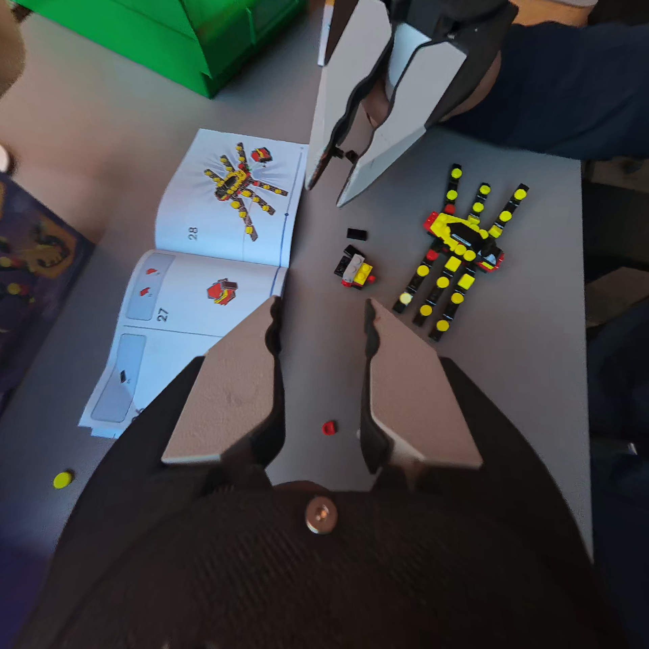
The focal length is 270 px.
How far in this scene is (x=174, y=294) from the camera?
18.5cm

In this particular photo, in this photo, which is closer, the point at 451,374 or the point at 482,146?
the point at 451,374

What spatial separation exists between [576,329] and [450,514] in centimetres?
24.3

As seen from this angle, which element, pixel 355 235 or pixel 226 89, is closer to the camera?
pixel 355 235

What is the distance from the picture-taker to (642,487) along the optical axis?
0.557 ft

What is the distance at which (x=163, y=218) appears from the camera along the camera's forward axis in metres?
0.21

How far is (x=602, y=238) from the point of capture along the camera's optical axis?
294 mm

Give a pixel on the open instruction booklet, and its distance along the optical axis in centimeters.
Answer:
(224,245), 21.0 centimeters

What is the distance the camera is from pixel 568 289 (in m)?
0.22

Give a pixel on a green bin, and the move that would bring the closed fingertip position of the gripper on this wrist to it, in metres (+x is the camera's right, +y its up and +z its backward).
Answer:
(175, 35), offset (-0.117, 0.214, -0.063)

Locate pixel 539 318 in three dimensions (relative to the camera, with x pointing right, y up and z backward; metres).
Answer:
(0.170, 0.005, -0.215)

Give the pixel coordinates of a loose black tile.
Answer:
(356, 233)

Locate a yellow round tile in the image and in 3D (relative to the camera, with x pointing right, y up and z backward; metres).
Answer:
(62,480), at (-0.154, -0.091, -0.160)

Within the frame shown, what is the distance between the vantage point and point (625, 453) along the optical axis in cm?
17.8

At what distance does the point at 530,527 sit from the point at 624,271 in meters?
1.61

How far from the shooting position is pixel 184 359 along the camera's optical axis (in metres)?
0.17

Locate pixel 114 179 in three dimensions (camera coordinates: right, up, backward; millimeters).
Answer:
(-176, 121, -228)

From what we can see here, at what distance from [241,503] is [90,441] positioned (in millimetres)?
180

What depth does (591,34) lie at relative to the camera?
0.698 feet

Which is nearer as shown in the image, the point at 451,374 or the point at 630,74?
the point at 451,374

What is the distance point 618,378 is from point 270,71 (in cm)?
41.0
